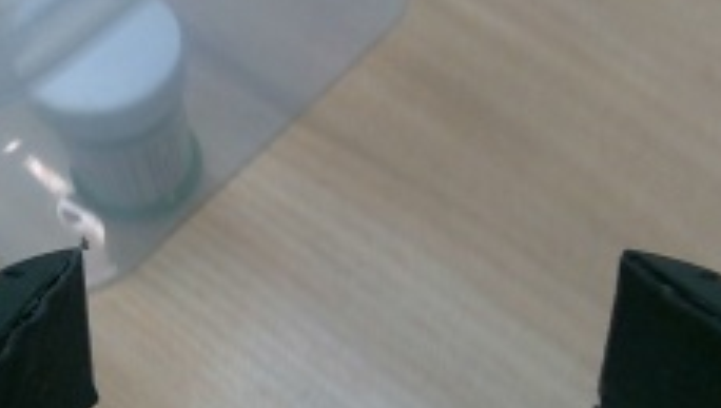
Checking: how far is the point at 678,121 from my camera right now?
about 23.5 cm
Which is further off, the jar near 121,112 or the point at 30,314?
the jar near 121,112
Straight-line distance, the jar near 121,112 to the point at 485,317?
about 11.1 cm
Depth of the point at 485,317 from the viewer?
about 19.4 cm
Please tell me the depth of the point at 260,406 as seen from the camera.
about 17.6 cm
